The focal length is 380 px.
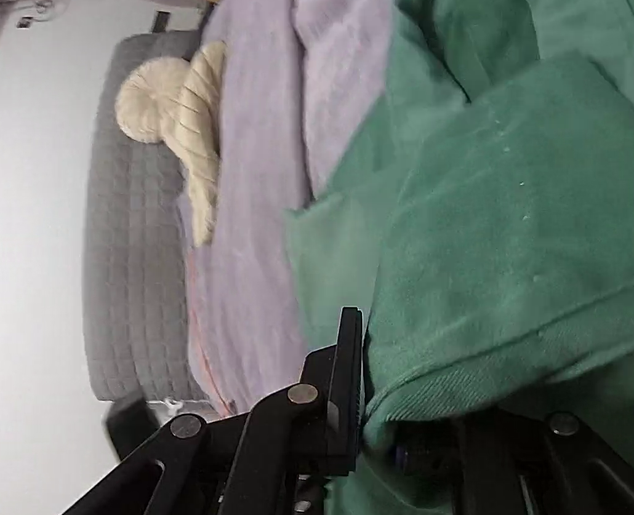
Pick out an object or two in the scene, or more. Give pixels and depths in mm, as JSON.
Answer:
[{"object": "grey quilted sofa", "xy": [130, 235], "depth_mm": 1395}]

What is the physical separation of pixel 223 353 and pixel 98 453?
4.196 ft

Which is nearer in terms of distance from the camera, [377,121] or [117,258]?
[377,121]

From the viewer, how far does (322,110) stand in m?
0.393

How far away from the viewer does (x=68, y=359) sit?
144.6cm

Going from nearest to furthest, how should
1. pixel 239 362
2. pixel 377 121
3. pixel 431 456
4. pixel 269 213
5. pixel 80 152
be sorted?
pixel 431 456 → pixel 377 121 → pixel 269 213 → pixel 239 362 → pixel 80 152

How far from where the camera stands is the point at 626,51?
0.094m

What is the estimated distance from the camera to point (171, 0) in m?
1.835

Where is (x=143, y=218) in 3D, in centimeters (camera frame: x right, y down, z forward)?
(-70.4, -14.2, 141.3)

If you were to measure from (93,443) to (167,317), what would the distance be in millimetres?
815

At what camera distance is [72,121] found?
1.563 metres

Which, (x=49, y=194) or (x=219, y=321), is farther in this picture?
(x=49, y=194)

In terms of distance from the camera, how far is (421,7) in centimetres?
20.0

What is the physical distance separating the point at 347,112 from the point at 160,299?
1.295m

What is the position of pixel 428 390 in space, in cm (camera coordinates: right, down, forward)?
(2.3, 2.8, 7.4)

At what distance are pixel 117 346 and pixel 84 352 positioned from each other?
1.013 feet

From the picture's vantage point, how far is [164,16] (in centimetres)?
181.7

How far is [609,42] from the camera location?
0.329 ft
